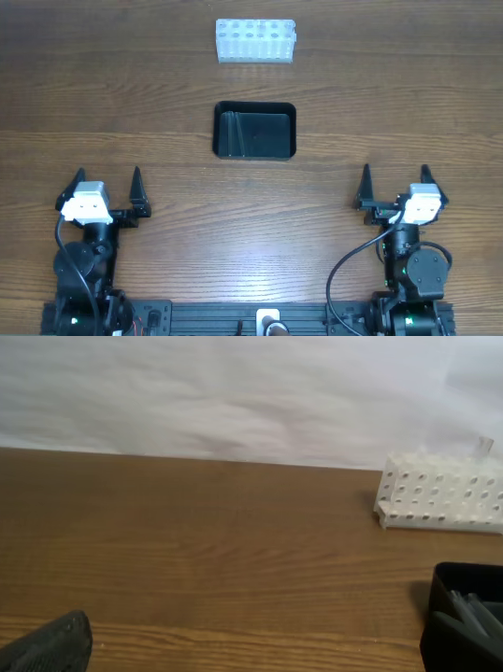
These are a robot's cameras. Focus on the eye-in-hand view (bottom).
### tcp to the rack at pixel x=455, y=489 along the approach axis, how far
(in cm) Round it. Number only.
34

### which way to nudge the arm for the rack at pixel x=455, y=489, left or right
right

